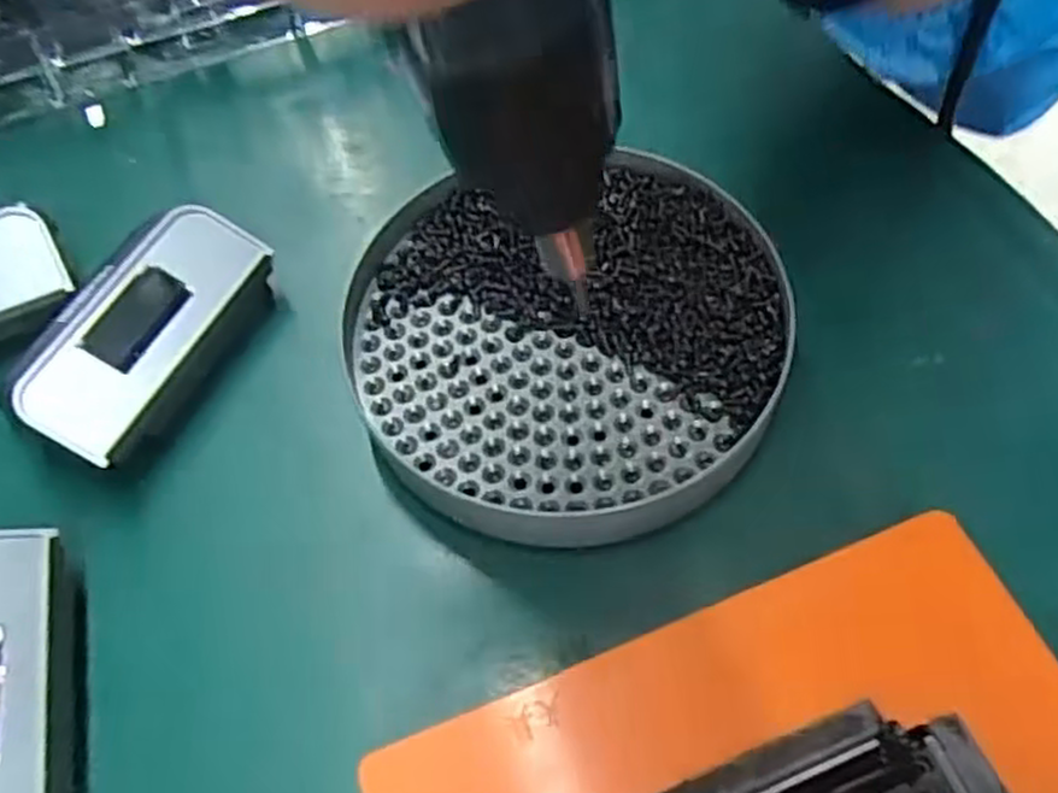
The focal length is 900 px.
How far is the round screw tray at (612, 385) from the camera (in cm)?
24.4
